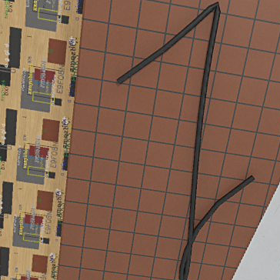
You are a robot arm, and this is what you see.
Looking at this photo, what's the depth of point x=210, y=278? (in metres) Approximately 0.364 metres.
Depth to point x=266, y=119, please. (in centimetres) Around 31.4 centimetres.
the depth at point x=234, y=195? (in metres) 0.336 metres or so.
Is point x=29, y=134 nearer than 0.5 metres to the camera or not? no
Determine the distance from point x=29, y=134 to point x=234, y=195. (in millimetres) Around 848 millimetres, point to point.
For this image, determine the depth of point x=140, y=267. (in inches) That's 14.4 inches.
